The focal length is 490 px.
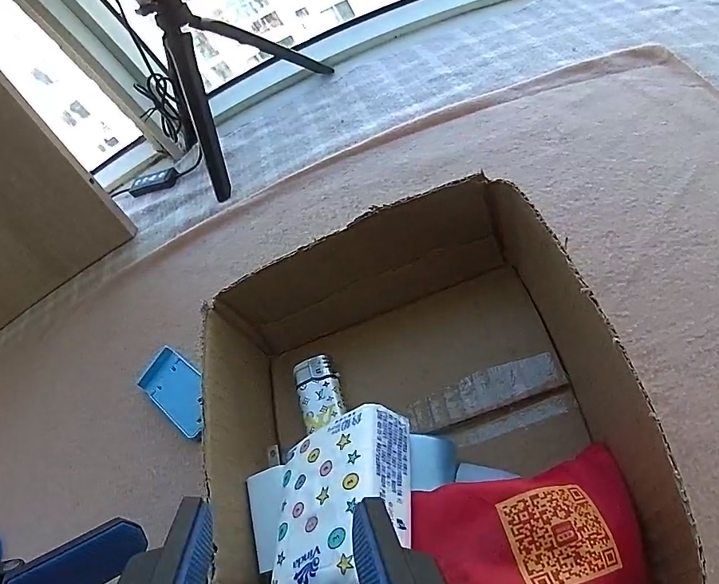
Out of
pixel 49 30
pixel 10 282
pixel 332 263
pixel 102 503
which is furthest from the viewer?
pixel 10 282

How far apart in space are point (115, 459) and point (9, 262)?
306 millimetres

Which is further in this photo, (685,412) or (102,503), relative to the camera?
(102,503)

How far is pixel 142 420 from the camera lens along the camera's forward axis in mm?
309

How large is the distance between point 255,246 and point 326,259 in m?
0.131

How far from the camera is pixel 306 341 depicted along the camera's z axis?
0.285m

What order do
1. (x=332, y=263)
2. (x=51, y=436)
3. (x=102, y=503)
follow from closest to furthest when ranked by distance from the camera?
(x=332, y=263)
(x=102, y=503)
(x=51, y=436)

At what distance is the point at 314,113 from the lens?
459 mm

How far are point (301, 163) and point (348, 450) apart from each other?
0.974 ft

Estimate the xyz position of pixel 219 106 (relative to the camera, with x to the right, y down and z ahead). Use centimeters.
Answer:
(-15.1, -21.9, 52.5)

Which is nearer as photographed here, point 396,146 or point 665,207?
point 665,207

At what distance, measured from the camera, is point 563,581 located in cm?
12.3

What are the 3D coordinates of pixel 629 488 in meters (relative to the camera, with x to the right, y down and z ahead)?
(0.108, 0.069, 0.160)

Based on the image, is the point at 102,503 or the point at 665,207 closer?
the point at 665,207

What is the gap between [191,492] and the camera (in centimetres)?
26.0

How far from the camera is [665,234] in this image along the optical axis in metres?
0.246

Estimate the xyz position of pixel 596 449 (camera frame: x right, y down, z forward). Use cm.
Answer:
(10.0, 5.9, 18.0)

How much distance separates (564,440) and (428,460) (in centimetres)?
6.6

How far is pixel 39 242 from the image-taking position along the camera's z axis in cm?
44.1

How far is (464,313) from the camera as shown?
259 millimetres

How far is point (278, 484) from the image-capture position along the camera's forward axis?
0.655ft

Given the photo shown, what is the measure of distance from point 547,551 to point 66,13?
54.8 cm

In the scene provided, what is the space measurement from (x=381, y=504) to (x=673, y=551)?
0.353 feet
